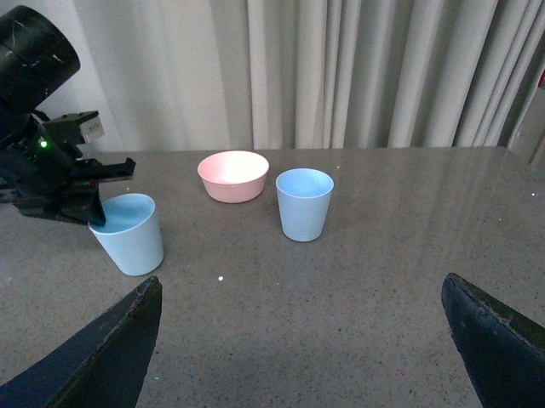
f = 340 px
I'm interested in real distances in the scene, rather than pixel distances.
Prompt: Report the point-to-point distance between pixel (339, 219) and pixel (382, 34).
Response: 0.360 m.

Prompt: dist pixel (46, 79) to pixel (480, 314)?
Response: 0.325 m.

Prompt: Estimate the distance between the camera and pixel (339, 219).
Response: 0.523 m.

Prompt: From the camera, how far is pixel (453, 246)?
Response: 0.467 m.

Prompt: Which is nearest the camera out of pixel (480, 314) and pixel (491, 251)?
Response: Pixel (480, 314).

Prompt: Is pixel (382, 34) nearer the camera than pixel (297, 385), or is it the reverse?
Response: Pixel (297, 385).

Prompt: Pixel (46, 79) is less than 0.6 m from camera, true? (Y/N)
Response: Y.

